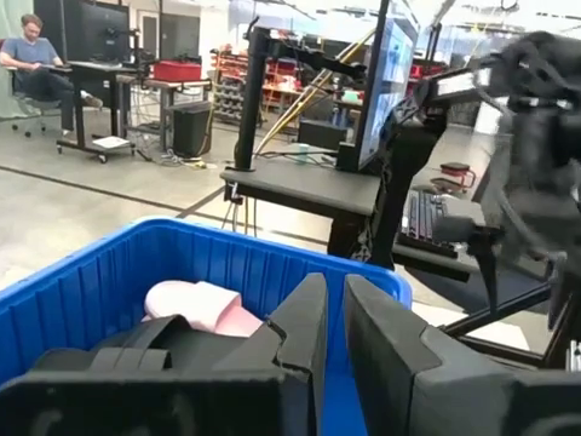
Query: camera to the spot at pixel (44,70) distance pls
Give it in centimeters.
Result: about 406 centimeters
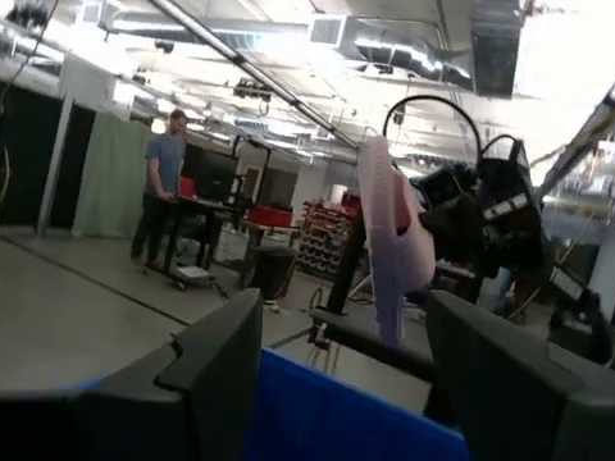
Query: camera to the spot at pixel (256,168) distance pls
Give it in centimeters.
Result: about 558 centimeters
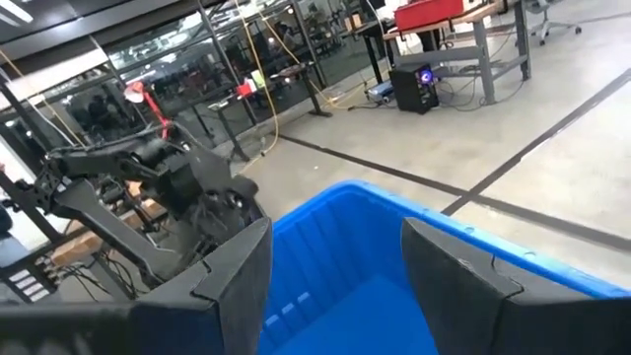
Query: camera to the spot at pixel (204,159) distance pls
Give it in centimeters.
Result: about 47 centimeters
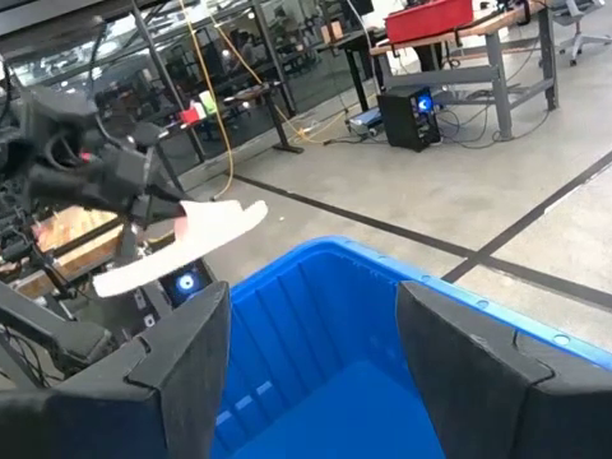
Query: camera to the spot at pixel (181,119) distance pls
Give it in centimeters.
Result: about 410 centimeters
